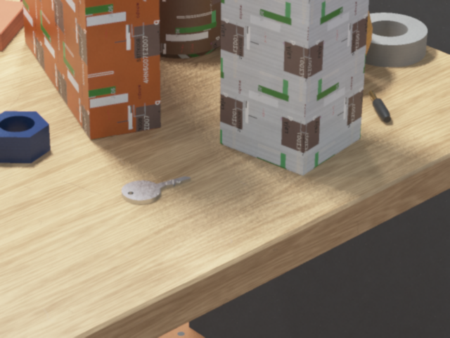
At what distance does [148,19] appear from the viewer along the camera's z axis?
101.3cm

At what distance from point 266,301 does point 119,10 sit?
41.31 inches

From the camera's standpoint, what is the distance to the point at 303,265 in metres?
1.916

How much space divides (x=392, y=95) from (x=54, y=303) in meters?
0.357

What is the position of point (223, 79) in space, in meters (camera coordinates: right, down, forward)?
(-0.001, -0.061, 1.011)

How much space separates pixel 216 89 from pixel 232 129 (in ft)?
0.315

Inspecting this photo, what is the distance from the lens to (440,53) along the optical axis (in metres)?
1.173

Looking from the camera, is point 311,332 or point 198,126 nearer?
point 198,126

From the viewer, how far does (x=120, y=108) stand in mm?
1038

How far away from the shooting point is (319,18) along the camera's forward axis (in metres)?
0.952

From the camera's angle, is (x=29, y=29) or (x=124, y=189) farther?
(x=29, y=29)

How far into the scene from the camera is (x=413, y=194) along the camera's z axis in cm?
101.5

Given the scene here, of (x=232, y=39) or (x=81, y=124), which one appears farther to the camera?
(x=81, y=124)

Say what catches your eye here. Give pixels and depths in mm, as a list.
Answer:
- key (148,190): 975 mm
- plug (380,108): 1073 mm

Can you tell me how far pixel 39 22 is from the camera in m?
1.126

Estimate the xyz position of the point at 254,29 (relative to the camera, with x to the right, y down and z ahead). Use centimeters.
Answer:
(2.0, -9.2, 97.6)

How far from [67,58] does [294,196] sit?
20.5cm

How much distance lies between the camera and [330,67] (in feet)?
3.223
